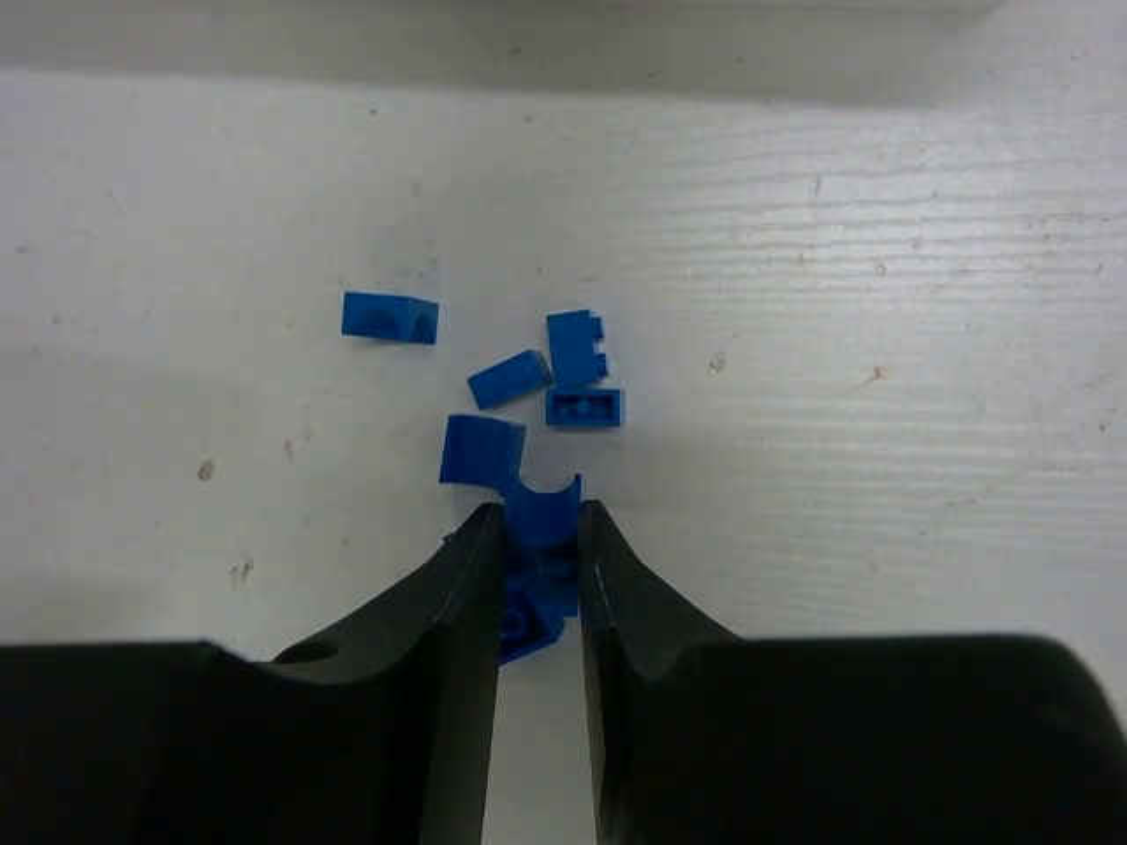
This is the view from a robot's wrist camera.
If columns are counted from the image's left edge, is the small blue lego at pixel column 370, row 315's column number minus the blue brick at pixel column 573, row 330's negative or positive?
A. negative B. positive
A. negative

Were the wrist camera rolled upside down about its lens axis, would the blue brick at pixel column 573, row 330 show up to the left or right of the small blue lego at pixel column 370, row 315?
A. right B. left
B. left

